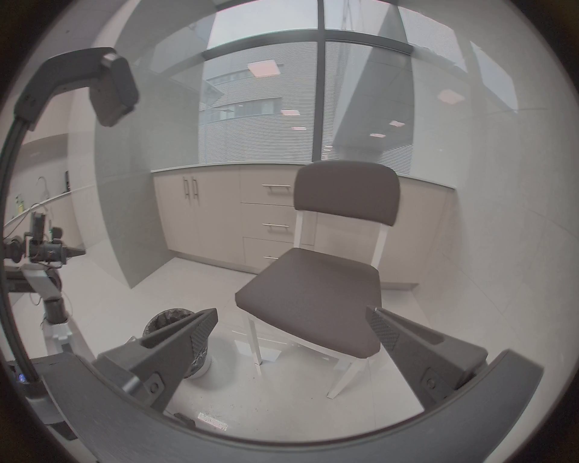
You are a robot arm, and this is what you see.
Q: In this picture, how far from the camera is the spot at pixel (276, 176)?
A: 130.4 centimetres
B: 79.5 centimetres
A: B
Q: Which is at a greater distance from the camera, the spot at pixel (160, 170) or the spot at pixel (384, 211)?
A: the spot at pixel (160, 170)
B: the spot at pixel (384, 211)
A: A
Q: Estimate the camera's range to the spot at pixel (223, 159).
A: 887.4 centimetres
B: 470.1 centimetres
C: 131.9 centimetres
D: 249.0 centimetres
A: C
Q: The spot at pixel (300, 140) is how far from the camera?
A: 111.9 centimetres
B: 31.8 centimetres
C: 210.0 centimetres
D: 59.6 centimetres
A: A
